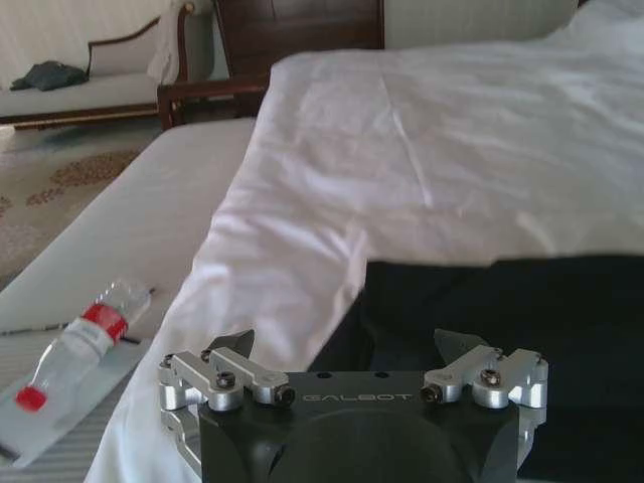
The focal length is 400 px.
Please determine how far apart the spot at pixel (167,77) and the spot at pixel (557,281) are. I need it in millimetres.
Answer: 2961 mm.
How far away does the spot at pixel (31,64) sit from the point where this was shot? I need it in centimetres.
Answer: 328.8 cm.
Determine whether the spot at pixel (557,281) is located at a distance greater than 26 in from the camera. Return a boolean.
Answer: False
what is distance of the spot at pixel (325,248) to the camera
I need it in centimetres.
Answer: 44.8 cm.
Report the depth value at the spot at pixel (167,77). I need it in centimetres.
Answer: 272.7 cm.
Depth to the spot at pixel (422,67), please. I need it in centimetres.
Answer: 114.8 cm.
